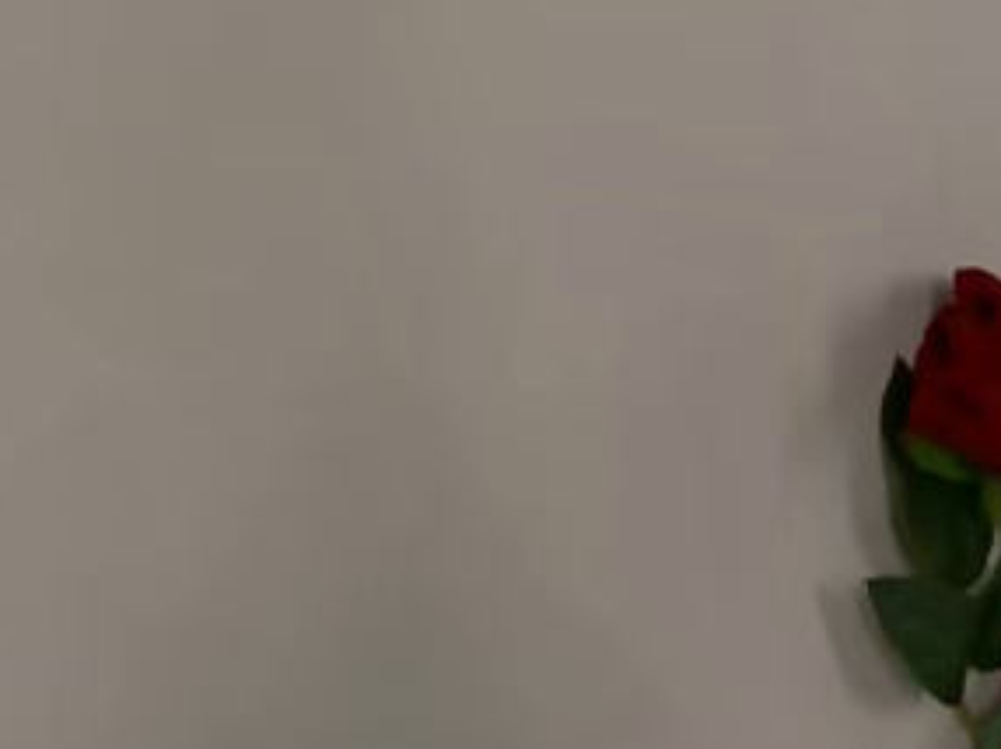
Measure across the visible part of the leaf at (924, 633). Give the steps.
Physical span ~ 3.3 cm
Edge pixels: (924, 579), (924, 687)
Span in pixels = 687 - 579 = 108 px
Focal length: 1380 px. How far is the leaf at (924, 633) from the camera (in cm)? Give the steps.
Depth = focal length * physical span / span in pixels = 1380 * 3.3 / 108 = 42.2 cm
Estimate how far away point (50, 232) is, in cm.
31.9
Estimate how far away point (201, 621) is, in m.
0.332
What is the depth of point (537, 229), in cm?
37.9
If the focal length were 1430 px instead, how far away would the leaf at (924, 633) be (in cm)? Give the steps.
Depth = focal length * physical span / span in pixels = 1430 * 3.3 / 108 = 43.7 cm
